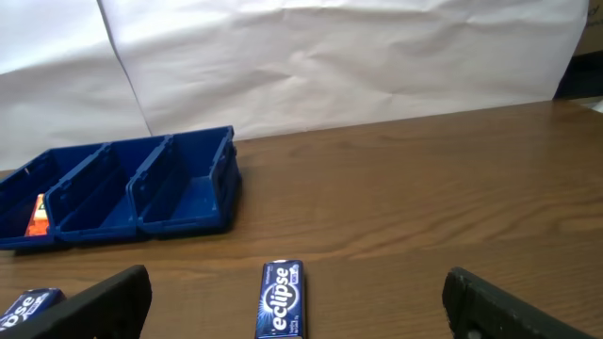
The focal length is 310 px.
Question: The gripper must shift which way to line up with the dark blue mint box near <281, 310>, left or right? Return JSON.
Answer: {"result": "left"}

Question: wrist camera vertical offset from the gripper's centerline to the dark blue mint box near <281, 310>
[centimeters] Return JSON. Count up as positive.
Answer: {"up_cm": -14.9}

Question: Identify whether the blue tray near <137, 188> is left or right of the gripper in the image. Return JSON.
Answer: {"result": "left"}

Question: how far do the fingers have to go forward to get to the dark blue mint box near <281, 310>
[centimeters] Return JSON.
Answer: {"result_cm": 9.8}

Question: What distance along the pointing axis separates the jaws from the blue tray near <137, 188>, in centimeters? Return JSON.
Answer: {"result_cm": 22.9}

